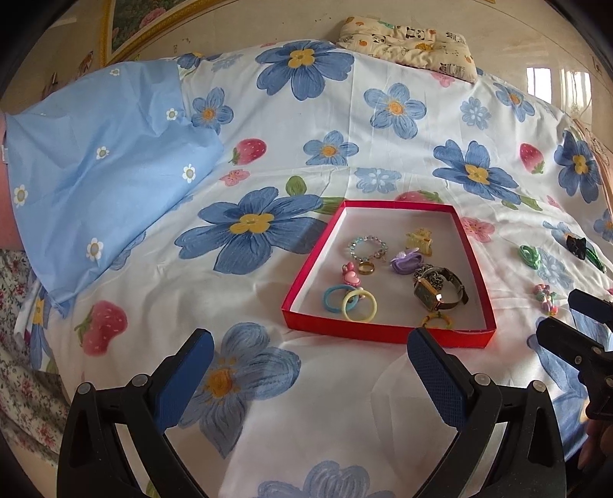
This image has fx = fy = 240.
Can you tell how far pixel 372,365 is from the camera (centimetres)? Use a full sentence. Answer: From the viewpoint of this photo, pixel 372,365 is 17.0 centimetres away.
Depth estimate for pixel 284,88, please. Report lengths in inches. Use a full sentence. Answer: From the viewpoint of this photo, pixel 284,88 is 20.7 inches away.
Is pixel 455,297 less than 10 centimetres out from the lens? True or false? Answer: false
